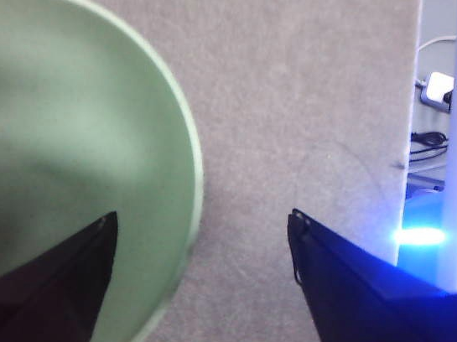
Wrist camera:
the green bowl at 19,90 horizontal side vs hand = Left
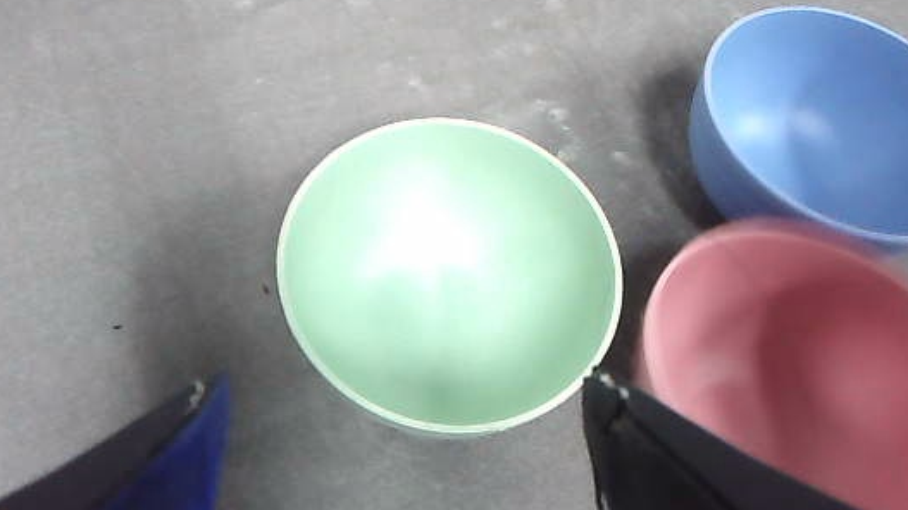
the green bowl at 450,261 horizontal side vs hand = Right
